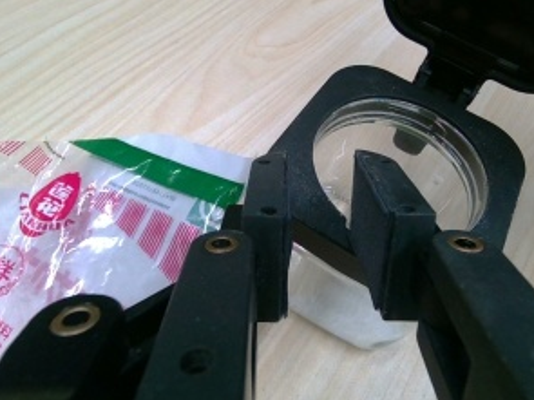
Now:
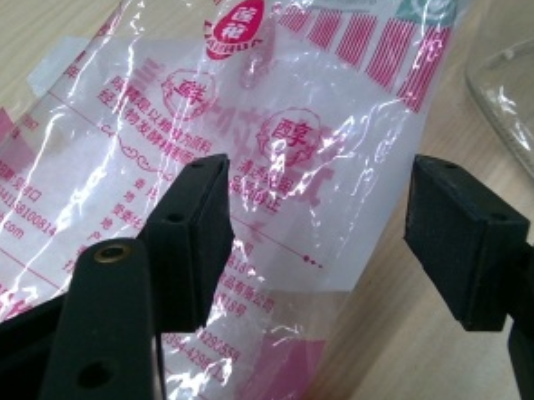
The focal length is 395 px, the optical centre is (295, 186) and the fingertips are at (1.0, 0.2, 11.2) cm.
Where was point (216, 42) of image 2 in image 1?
[30, 216]
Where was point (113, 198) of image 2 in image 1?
out of view
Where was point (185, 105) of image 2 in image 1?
out of view
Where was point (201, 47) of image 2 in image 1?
[15, 217]
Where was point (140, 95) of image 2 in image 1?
out of view
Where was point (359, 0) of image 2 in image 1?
[162, 193]
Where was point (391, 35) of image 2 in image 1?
[181, 236]
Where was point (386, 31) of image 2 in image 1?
[178, 232]
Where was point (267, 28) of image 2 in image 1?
[80, 209]
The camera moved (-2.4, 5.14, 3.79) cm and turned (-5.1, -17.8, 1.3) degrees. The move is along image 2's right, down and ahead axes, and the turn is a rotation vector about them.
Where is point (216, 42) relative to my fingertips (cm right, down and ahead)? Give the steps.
In image 1: (30, 216)
Lens distortion: small
Without the rotation = (30, 216) rotated by (5.1, 17.8, -1.3) degrees = (182, 183)
Shift in y = 183 − 42 = 141 px
Pixels from centre = 183 − 186 = -3 px
Depth = (focal length × move down − pixels from centre × move ahead) ÷ shift = (395 × 5.14 − (-3) × 3.79) ÷ 141 = (2030.3 − (-11.37)) ÷ 141 = 2041.67 ÷ 141 = 14.5 cm
Right of the camera = (x − centre x) × depth ÷ focal length = (216 − 295) × 14.5 ÷ 395 = -2.9 cm
Down from the camera = (y − centre y) × depth ÷ focal length = (42 − 186) × 14.5 ÷ 395 = -5.3 cm
From the fingertips = (right, down, depth) − fingertips = (-2.9, -5.3, 14.5) − (1.0, 0.2, 11.2) = (-3.9, -5.5, 3.3) cm
Between the fingers? no
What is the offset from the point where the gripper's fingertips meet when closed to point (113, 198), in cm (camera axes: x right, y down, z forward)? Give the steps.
In image 1: out of view, so can't triangulate
Depth by eye ≈ 12.0 cm
Right of the camera = (x − centre x) × depth ÷ focal length = (113 − 295) × 12.0 ÷ 395 = -5.5 cm
Down from the camera = (y − centre y) × depth ÷ focal length = (198 − 186) × 12.0 ÷ 395 = 0.4 cm
From the fingertips = (right, down, depth) − fingertips = (-5.5, 0.4, 12.0) − (1.0, 0.2, 11.2) = (-6.5, 0.2, 0.8) cm
Between the fingers? no
